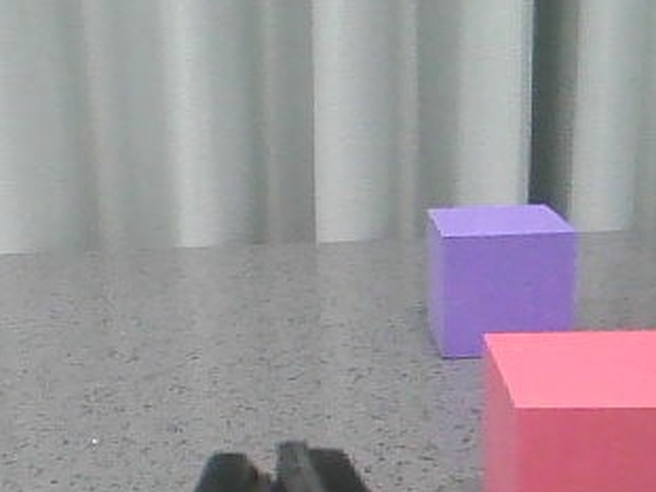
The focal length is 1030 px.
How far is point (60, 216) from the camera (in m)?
0.729
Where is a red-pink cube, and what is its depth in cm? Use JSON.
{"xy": [610, 431], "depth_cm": 28.0}
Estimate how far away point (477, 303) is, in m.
0.479
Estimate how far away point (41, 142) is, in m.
0.710
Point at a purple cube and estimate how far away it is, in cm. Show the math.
Pixel: (503, 258)
Endpoints: (431, 281), (572, 281)
Apparent size = 572 - 431 = 141 px
Physical size: about 6.4 cm
Depth = focal length * physical size / apparent size = 1030 * 6.4 / 141 = 46.8 cm
